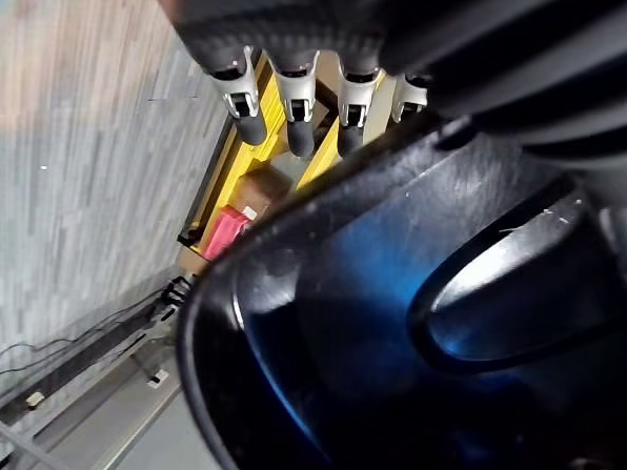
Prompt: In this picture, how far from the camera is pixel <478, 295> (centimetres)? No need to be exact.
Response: 18 centimetres

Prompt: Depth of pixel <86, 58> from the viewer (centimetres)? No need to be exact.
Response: 92 centimetres

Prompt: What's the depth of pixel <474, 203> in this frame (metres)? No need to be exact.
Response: 0.16 metres

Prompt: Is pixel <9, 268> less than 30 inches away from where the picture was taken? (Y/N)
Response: N

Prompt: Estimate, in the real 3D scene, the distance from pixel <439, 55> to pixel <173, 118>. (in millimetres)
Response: 1527 millimetres

